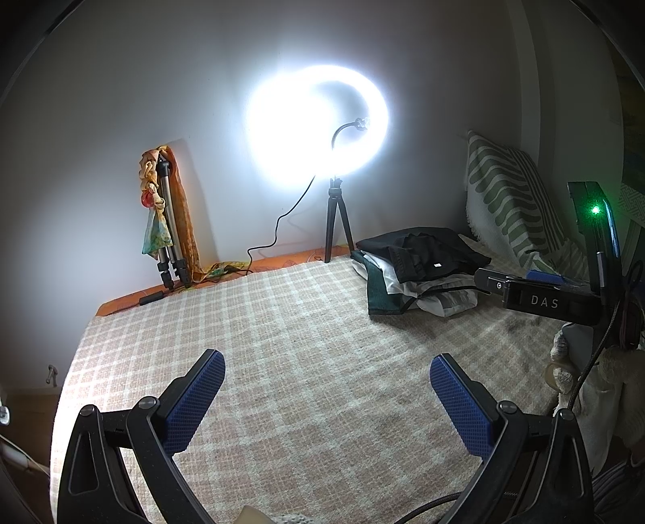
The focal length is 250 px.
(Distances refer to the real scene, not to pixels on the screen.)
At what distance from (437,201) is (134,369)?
989 mm

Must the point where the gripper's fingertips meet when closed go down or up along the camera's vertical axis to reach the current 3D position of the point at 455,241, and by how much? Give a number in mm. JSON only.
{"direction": "up", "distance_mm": 117}

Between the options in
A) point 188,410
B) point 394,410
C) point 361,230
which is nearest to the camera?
point 188,410

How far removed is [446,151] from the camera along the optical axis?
0.712 m

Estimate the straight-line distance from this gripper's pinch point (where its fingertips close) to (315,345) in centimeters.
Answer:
25.9

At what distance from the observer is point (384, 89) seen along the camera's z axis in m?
0.540

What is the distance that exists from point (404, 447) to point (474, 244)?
74.6 centimetres

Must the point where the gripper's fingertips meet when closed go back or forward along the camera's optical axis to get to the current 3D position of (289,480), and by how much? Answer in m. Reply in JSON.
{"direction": "forward", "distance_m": 0.063}

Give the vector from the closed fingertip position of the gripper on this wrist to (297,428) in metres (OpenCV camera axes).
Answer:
(-0.032, 0.143, 0.123)

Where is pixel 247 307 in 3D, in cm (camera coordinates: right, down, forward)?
(-15.2, 6.0, 47.1)

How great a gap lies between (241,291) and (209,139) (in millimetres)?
365

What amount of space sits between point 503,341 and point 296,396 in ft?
1.177

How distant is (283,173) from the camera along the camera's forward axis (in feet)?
1.864

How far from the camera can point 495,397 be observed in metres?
0.255

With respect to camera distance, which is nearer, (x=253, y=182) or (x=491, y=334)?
(x=491, y=334)

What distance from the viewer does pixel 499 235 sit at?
730 millimetres

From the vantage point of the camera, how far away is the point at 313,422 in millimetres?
260

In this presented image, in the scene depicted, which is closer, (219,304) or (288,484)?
(288,484)

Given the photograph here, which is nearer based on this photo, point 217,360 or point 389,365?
point 217,360

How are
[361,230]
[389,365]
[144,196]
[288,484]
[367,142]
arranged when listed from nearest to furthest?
[288,484] < [389,365] < [144,196] < [367,142] < [361,230]

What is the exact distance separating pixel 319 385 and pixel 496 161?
931 millimetres

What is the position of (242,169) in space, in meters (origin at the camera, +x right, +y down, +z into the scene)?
(-0.194, -0.258, 0.530)

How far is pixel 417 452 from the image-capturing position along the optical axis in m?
0.213

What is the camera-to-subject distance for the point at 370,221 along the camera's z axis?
0.738 m

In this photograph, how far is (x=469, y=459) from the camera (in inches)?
7.44

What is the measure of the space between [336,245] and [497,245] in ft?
1.988

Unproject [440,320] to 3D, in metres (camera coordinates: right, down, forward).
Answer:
(0.211, 0.079, 0.412)
